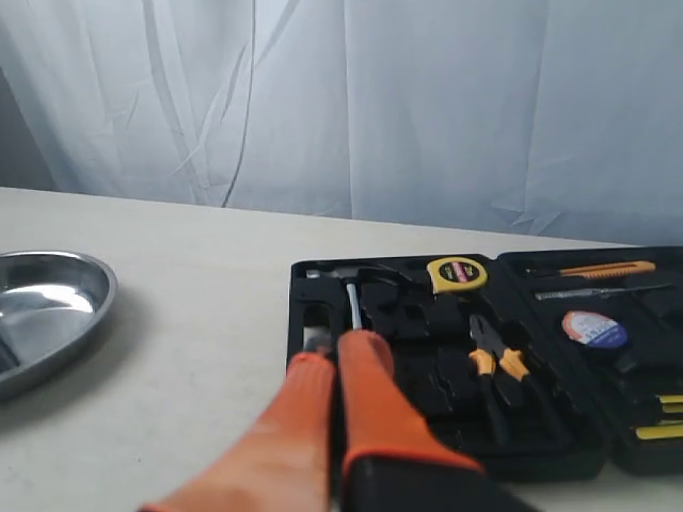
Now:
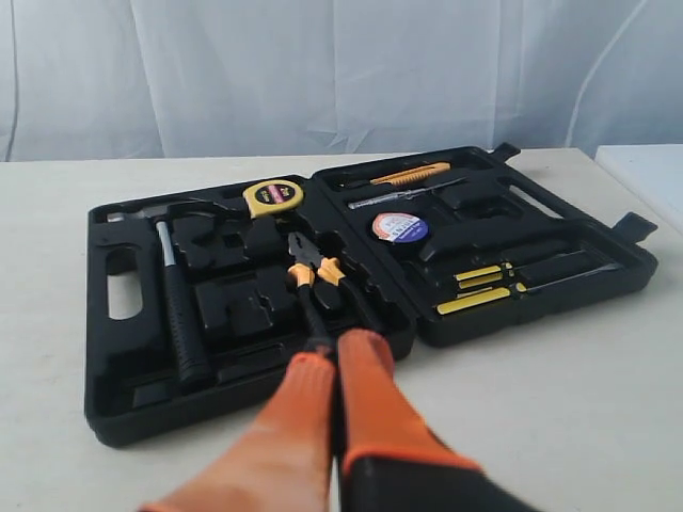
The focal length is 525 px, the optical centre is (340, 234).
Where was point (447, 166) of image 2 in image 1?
[651, 267]
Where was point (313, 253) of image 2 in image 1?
[495, 341]
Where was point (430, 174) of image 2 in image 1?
[630, 273]
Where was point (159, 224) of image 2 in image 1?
[349, 286]
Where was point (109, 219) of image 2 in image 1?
[308, 275]
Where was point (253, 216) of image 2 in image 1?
[435, 291]
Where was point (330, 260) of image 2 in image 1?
[514, 353]
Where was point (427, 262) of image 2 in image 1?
[624, 375]
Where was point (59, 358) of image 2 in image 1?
[256, 398]
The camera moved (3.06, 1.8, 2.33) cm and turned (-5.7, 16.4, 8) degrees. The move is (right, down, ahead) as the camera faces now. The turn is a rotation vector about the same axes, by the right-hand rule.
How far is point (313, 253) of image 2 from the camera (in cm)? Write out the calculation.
Same point in image 1: (495, 341)
Lens distortion: small
With the camera's turn undone = (495, 341) rotated by (5.7, -16.4, -8) degrees = (349, 273)
Disparity in x = 349 - 313 = 36 px
Pixels from centre = 349 - 340 = 9 px
Depth = (focal length * move right - pixels from centre * move ahead) / disparity = (525 * 3.06 - 9 * 2.33) / 36 = (1606.5 - 20.97) / 36 = 1585.53 / 36 = 44.0 cm
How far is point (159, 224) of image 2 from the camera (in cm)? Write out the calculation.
Same point in image 1: (349, 286)
Lens distortion: small
With the camera's turn undone = (349, 286) rotated by (5.7, -16.4, -8) degrees = (200, 243)
Disparity in x = 200 - 159 = 41 px
Pixels from centre = 200 - 340 = -140 px
Depth = (focal length * move right - pixels from centre * move ahead) / disparity = (525 * 3.06 - (-140) * 2.33) / 41 = (1606.5 - (-326.2)) / 41 = 1932.7 / 41 = 47.1 cm
